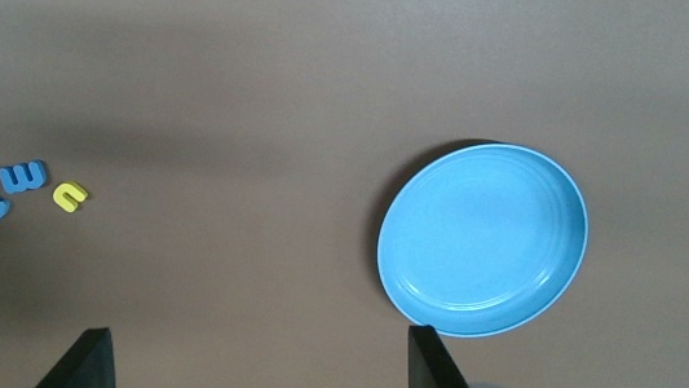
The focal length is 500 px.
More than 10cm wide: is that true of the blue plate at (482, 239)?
yes
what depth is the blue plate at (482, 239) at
It's about 19in away.
